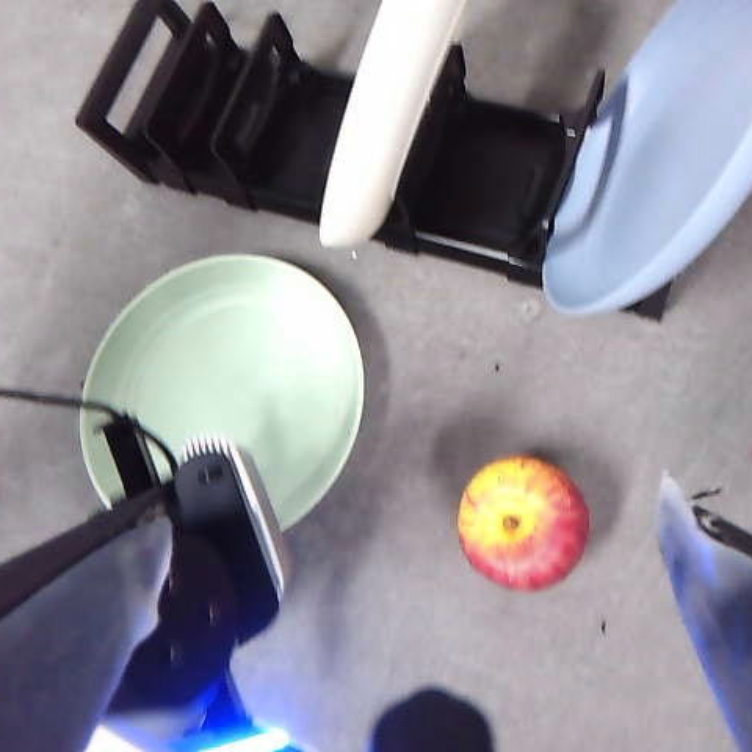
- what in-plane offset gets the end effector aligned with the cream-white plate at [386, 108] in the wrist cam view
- Move 15 mm left and 69 mm up to align with the cream-white plate at [386, 108].
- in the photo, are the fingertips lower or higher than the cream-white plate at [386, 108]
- The fingertips are lower in the photo.
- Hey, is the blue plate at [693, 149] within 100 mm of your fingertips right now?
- No.
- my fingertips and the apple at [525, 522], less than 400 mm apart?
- Yes.
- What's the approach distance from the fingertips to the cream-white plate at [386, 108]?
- Looks like 222 mm.
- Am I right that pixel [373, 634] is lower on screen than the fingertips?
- Yes.
